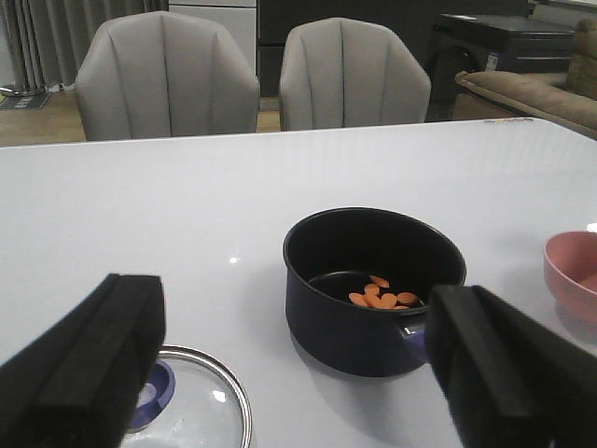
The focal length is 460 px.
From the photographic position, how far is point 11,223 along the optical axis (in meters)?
0.607

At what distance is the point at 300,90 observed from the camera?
1194mm

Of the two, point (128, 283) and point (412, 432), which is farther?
point (412, 432)

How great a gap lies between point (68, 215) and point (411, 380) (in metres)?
0.490

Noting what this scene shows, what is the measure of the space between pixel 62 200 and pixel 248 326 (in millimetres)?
377

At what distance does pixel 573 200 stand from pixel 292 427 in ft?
2.068

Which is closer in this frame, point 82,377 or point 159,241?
point 82,377

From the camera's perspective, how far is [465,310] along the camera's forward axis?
99 millimetres

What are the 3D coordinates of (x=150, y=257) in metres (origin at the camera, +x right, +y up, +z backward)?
(-0.180, -0.063, -0.560)

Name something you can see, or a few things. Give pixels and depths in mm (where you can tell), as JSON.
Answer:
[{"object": "glass lid", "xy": [187, 401]}, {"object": "pot", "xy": [374, 300], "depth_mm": 501}]

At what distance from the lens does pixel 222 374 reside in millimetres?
406

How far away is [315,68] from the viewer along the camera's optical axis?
124.4 cm

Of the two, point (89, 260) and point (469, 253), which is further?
point (469, 253)

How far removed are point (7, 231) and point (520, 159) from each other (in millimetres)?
877

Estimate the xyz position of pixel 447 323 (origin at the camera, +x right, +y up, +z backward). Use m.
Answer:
(0.032, -0.025, -0.099)

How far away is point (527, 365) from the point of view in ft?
0.269

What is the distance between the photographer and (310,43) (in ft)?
4.079

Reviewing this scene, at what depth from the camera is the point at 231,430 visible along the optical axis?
364 millimetres
